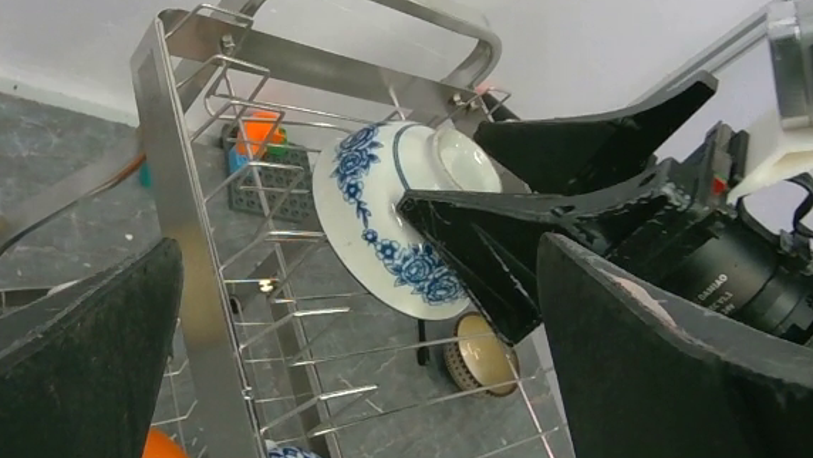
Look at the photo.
(1) I need to know whether the patterned bowl located at (x=398, y=157) is less than 300 millimeters from the hand's fingertips. Yes or no?
Solution: Yes.
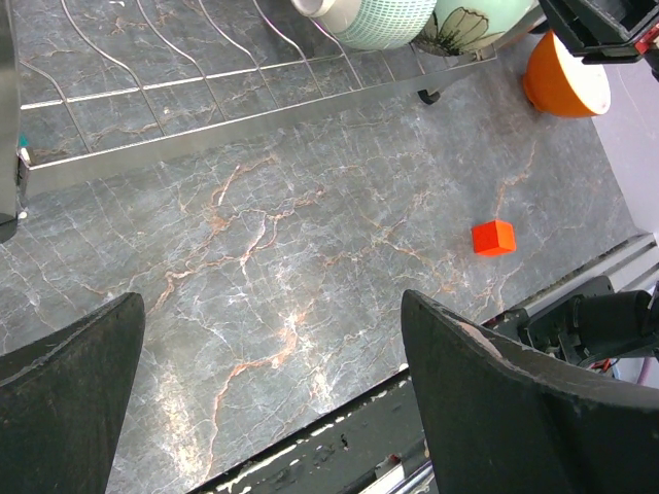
(2) I need to know whether the red block is less than 700 millimeters from the hand's fingertips. Yes or no?
Solution: Yes.
